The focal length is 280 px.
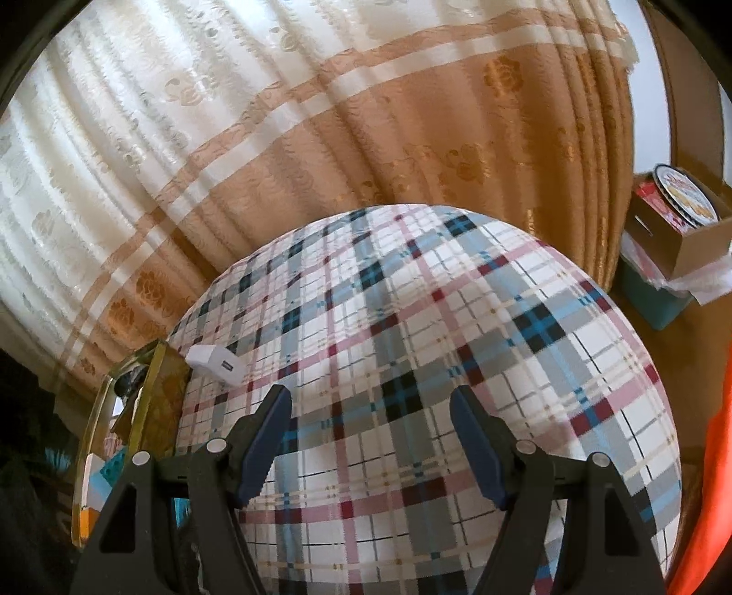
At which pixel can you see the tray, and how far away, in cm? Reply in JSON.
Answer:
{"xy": [151, 403], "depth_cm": 20.6}

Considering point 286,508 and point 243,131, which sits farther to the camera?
point 243,131

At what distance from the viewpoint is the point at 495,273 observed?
160mm

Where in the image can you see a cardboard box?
[686, 229]

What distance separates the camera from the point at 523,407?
0.353ft

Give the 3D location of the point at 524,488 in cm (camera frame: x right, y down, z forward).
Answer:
(4.0, 4.5, 5.5)

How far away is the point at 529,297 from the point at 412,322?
0.238 ft

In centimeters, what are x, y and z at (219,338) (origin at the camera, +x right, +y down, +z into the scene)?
(-17.0, 2.7, 28.7)

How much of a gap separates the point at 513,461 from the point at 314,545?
0.375 feet

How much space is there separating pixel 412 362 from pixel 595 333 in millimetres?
102

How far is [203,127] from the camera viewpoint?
0.889 feet

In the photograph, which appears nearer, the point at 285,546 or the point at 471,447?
the point at 471,447

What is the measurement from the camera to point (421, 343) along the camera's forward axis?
0.161 m

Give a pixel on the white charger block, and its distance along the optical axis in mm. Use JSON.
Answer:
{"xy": [215, 362], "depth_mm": 205}

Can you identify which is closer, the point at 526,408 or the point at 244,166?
the point at 526,408

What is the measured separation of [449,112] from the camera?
34.8 cm

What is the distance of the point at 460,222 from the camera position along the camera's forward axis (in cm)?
20.4

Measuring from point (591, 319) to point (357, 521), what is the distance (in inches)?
6.06

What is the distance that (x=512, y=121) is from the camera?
375 mm

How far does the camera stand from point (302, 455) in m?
0.151
